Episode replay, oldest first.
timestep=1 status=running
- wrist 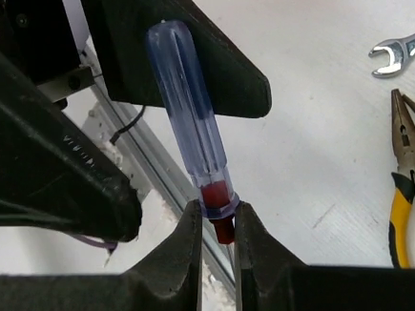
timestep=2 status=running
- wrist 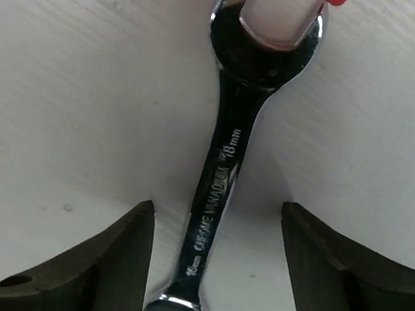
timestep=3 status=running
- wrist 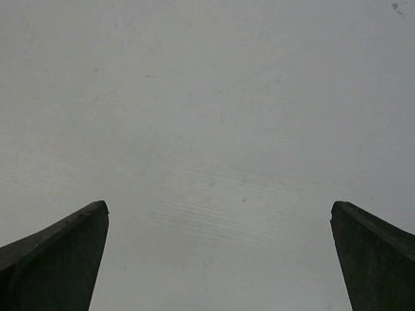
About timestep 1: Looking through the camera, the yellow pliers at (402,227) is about 0.278 meters away.
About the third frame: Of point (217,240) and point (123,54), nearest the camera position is point (217,240).
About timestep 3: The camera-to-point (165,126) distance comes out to 0.419 meters.
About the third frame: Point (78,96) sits 0.425 meters from the camera.
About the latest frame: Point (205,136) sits 0.418 meters from the camera.
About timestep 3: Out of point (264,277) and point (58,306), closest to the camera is point (58,306).
